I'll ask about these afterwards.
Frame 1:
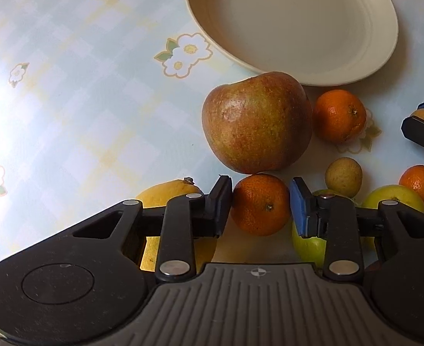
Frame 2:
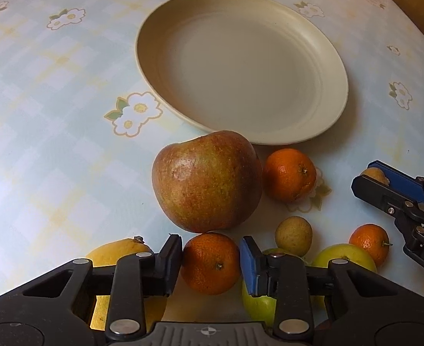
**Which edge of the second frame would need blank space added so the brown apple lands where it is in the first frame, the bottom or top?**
bottom

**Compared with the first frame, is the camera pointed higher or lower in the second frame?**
higher

